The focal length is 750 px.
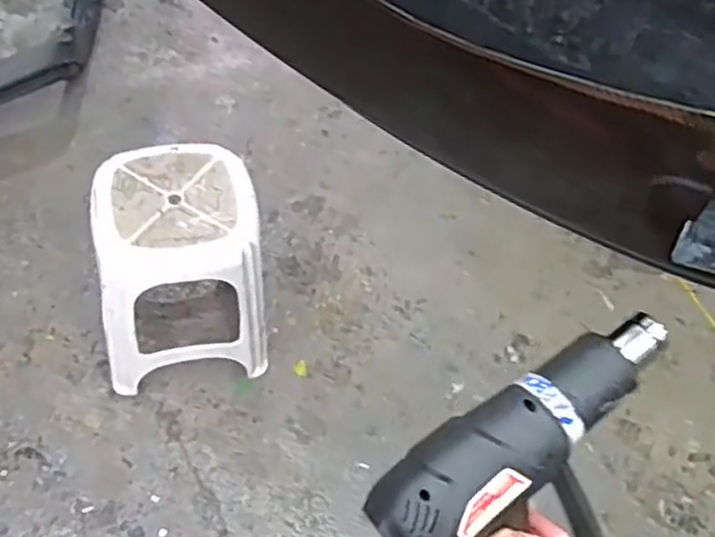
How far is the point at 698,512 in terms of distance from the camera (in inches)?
67.45

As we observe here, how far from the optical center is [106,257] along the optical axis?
138.2 centimetres

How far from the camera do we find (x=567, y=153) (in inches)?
26.92

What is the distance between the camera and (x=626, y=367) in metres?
0.54

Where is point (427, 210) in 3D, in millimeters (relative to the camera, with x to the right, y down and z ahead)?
(187, -156, 2099)

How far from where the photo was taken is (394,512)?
493 mm

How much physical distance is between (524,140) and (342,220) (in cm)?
137.3

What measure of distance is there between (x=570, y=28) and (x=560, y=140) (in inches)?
5.20

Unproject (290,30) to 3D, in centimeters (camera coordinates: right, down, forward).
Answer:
(-6.3, -21.5, 68.6)

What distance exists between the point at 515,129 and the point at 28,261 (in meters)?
1.52

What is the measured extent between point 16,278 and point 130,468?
0.61 meters

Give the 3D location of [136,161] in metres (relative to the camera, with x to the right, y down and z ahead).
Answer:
(-0.441, -0.212, 1.462)

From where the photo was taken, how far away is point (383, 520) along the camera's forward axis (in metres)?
0.50

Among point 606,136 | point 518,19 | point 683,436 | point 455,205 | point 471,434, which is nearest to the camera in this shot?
point 471,434

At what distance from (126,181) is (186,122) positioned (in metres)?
0.77

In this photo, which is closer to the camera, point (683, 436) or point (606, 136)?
point (606, 136)

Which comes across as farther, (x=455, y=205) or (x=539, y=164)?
(x=455, y=205)

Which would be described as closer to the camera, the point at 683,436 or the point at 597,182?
the point at 597,182

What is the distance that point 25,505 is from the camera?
4.843 ft

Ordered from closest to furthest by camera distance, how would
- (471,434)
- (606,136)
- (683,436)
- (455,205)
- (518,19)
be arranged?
(471,434), (518,19), (606,136), (683,436), (455,205)

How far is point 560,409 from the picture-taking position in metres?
0.52

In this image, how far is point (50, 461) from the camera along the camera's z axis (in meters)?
1.56

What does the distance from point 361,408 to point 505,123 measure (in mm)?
1140
